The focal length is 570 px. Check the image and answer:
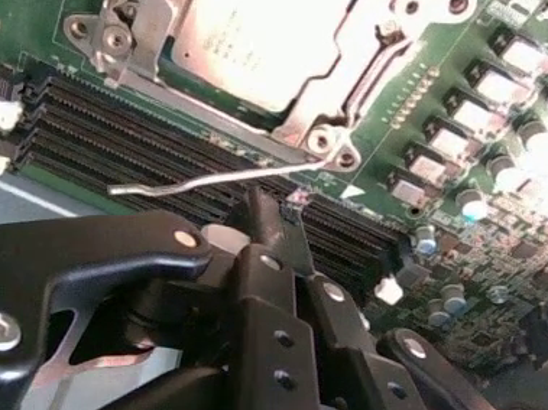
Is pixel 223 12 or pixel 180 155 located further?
pixel 180 155

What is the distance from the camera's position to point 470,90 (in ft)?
0.589

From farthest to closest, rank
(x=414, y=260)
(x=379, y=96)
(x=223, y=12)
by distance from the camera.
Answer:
(x=414, y=260) > (x=379, y=96) > (x=223, y=12)

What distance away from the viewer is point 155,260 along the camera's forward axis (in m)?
0.101

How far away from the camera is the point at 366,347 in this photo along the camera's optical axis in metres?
0.111

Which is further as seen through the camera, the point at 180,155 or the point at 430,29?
the point at 180,155

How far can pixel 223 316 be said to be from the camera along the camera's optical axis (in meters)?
0.103

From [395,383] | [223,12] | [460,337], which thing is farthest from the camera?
[460,337]

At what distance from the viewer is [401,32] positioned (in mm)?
168

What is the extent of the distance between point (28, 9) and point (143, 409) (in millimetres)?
144

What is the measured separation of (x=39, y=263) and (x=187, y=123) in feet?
0.375

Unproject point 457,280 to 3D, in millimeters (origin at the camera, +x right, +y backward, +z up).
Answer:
(69, -223, -29)

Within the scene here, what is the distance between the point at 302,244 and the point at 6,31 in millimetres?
116

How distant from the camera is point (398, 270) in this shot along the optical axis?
0.654ft

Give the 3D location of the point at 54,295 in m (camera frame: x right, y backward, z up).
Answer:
(-0.033, -0.083, -0.014)

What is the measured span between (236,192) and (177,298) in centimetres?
9.8

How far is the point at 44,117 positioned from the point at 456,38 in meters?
0.129

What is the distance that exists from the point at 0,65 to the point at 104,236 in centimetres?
11.2

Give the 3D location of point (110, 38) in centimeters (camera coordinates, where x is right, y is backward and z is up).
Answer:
(-4.8, -16.9, 4.9)

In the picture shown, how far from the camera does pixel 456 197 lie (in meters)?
0.202

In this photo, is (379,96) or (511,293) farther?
(511,293)

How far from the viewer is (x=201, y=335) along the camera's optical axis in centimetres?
10.8

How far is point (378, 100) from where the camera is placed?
18.3 cm
